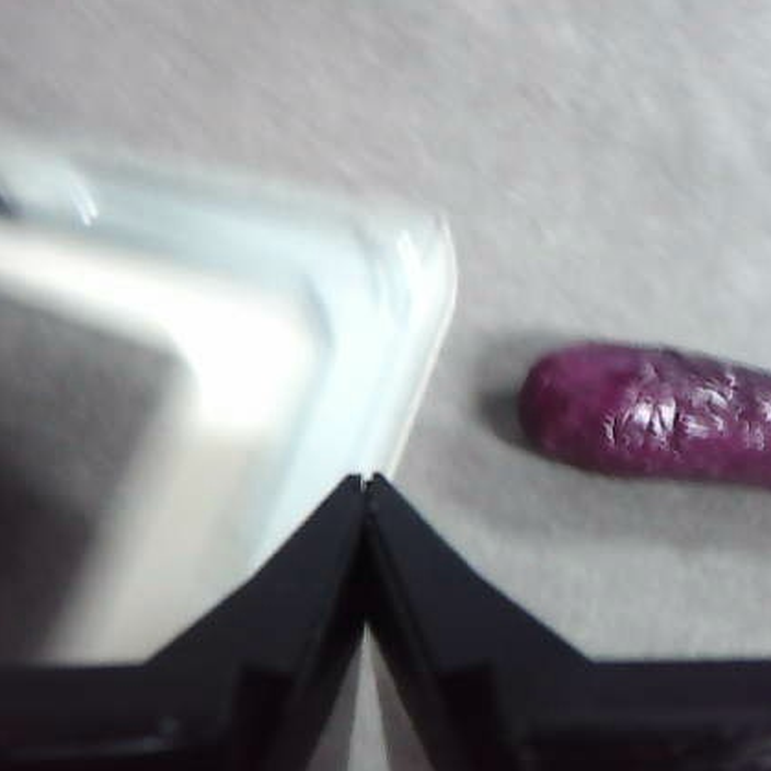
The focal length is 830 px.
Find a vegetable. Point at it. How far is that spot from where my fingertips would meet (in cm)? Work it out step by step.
Where the fingertips would meet: at (370, 534), depth ≈ 12.3 cm
Vegetable: at (604, 407), depth ≈ 23.5 cm
Forward = object depth - fingertip depth = 23.5 - 12.3 = 11.2 cm
Right of the fingertips ≈ 6.7 cm
Down from the fingertips ≈ -0.9 cm
Total distance = √(forward² + right² + down²) = √(11.2² + 6.7² + (-0.9)²) = 13.1 cm
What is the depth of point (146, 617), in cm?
22.3
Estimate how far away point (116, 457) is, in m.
0.235
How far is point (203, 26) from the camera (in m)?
0.288
